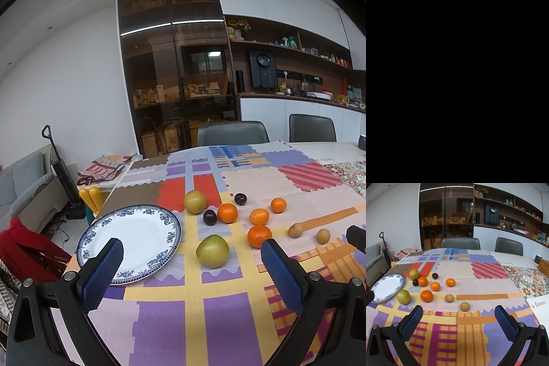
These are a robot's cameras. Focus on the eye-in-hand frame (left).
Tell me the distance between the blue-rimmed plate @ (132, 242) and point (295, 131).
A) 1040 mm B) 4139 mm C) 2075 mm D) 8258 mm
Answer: A) 1040 mm
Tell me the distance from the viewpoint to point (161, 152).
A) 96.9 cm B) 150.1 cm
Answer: B) 150.1 cm
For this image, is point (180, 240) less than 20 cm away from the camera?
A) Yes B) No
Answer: B) No
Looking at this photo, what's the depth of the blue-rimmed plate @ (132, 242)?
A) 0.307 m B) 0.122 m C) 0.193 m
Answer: A) 0.307 m
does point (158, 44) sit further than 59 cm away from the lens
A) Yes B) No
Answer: A) Yes
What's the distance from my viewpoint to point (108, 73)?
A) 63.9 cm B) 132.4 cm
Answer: B) 132.4 cm
